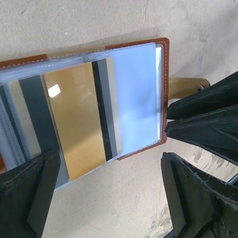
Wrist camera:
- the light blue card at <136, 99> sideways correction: 2.1 centimeters right
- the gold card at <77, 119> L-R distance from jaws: 2.3 centimeters left
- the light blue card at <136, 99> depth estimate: 17.7 centimeters
